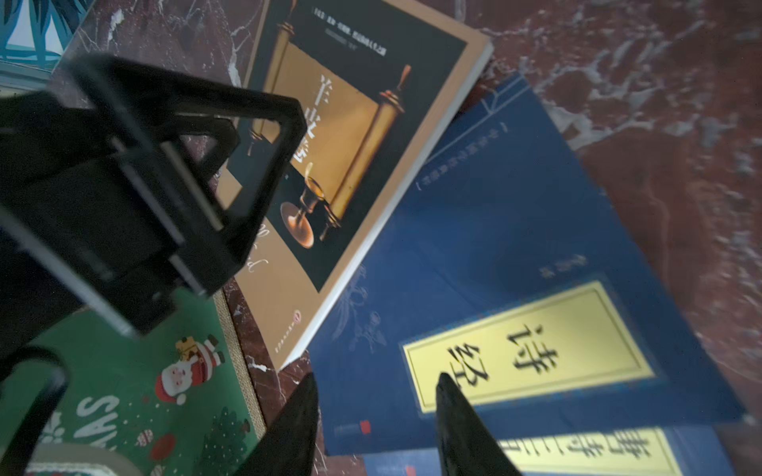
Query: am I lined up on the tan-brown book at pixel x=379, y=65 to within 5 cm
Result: Nope.
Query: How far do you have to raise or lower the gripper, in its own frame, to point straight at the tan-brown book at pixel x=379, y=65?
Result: 0.099 m up.
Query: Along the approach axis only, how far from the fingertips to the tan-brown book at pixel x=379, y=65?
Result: 0.093 m.
